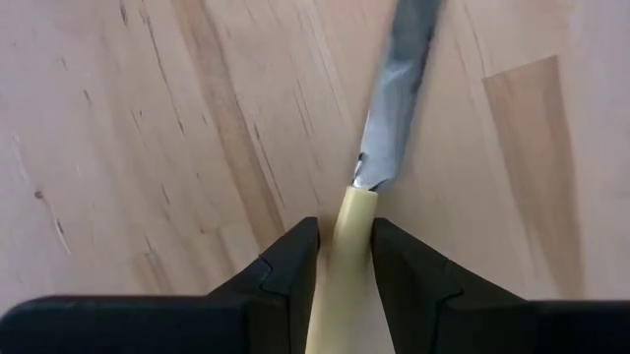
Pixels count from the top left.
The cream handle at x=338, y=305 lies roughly 0.9 in from the fingertips.
